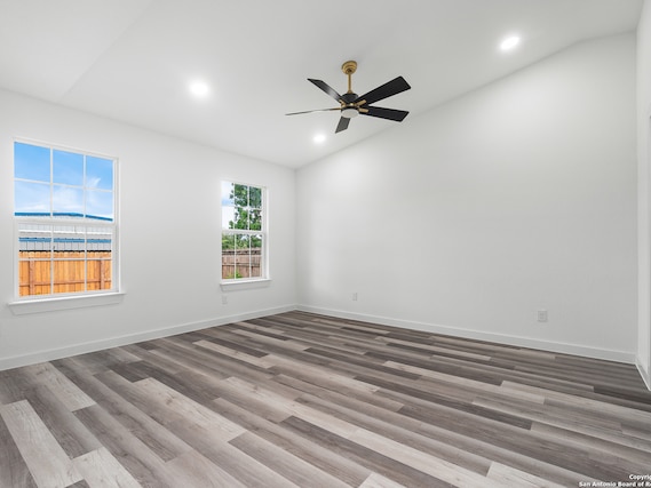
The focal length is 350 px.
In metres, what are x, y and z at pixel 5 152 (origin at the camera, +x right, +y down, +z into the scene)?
(-2.99, -0.85, 3.14)

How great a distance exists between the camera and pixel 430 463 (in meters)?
1.82

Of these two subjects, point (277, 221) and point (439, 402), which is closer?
point (439, 402)

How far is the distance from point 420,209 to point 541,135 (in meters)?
1.55

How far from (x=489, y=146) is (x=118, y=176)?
14.3 feet

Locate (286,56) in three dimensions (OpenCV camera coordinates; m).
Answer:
(-0.37, -1.77, 3.29)

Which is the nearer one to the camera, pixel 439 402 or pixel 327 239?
pixel 439 402

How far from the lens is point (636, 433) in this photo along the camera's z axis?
7.03 feet

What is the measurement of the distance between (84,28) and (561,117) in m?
4.48

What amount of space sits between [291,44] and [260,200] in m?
2.95

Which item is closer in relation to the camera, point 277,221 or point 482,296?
point 482,296

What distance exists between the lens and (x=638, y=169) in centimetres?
338

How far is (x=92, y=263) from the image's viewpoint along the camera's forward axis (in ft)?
12.6

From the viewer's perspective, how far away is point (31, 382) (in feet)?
9.27

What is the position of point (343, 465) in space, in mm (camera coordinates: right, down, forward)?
(90, 1133, 1794)

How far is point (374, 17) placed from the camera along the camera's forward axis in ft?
9.79

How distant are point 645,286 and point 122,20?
15.5 feet

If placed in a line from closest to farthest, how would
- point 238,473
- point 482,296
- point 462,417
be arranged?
point 238,473 < point 462,417 < point 482,296

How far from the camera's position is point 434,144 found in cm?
467

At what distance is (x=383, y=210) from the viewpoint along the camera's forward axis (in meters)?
5.11

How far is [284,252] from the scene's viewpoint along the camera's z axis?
6037 mm

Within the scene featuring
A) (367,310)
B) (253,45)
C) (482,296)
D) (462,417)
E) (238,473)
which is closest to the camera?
(238,473)

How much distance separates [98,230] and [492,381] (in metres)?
4.24
